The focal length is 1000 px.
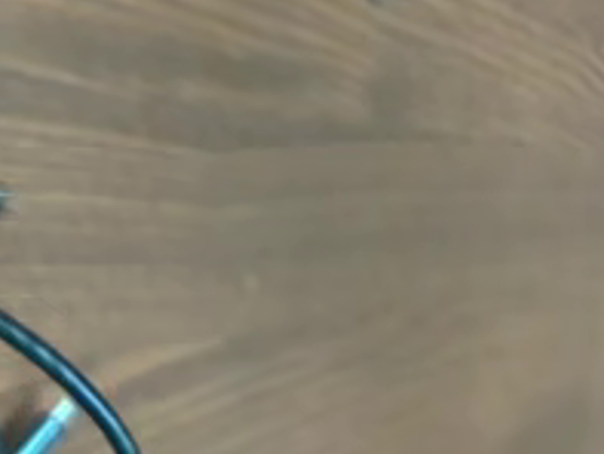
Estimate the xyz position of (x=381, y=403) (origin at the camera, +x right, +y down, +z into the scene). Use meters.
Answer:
(0.038, 0.089, 0.504)

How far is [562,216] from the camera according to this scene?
0.68 m

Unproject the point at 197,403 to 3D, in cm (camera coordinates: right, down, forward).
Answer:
(-4.1, 6.9, 38.2)

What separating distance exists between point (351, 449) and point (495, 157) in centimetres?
18.9

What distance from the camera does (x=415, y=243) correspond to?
1.681 feet

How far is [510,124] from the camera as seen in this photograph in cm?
58.8

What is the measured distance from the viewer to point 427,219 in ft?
1.70

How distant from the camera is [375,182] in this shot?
18.61 inches

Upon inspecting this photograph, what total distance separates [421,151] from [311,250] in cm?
10.0

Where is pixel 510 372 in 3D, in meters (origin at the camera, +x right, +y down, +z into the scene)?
(0.128, 0.092, 0.640)

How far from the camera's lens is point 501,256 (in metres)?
0.60

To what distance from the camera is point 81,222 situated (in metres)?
0.32

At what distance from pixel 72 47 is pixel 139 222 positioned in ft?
0.22

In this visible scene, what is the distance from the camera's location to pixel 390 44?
467mm

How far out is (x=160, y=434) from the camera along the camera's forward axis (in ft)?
1.20
